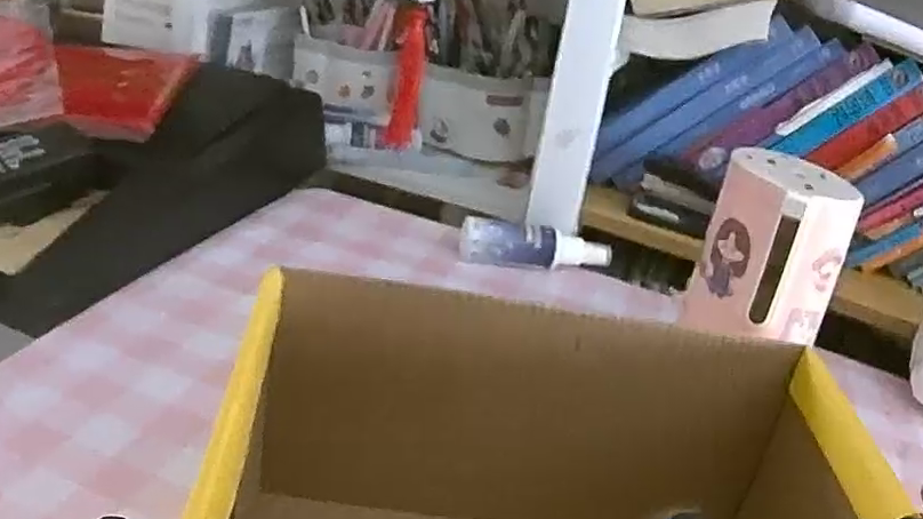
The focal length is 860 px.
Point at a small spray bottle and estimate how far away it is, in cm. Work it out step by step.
Pixel: (526, 240)
Endpoints: (459, 239), (611, 252)
Size in the image = sqrt((611 - 459)^2 + (252 - 239)^2) = 153 px
Actual size: about 11.9 cm
Depth = focal length * actual size / size in the image = 860 * 11.9 / 153 = 66.9 cm
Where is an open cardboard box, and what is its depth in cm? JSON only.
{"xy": [835, 405], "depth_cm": 31.4}
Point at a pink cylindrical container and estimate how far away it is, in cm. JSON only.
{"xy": [777, 244], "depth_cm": 41.5}
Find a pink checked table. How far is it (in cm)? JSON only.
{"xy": [34, 423], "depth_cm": 40.1}
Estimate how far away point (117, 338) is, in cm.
47.9
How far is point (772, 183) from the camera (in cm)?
41.2
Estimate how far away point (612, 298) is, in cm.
62.0
